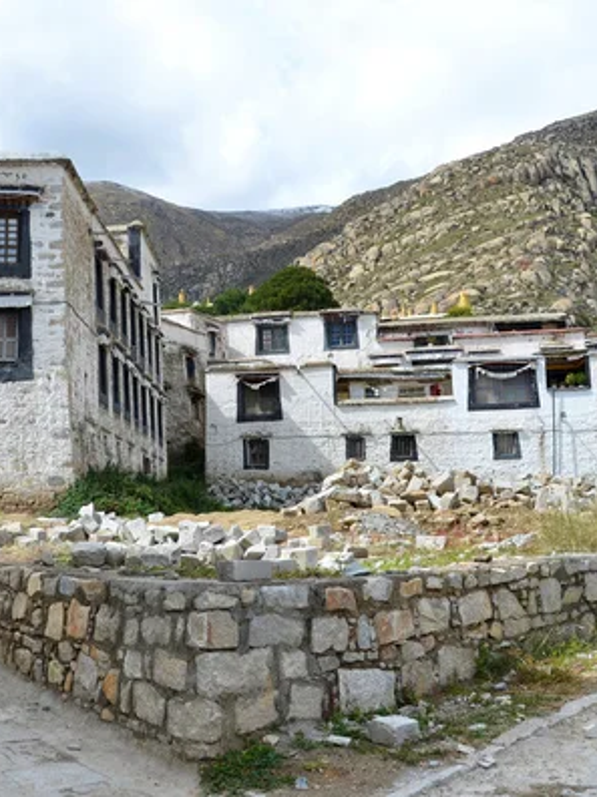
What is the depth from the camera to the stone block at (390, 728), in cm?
496.5
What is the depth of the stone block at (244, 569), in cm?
536.9
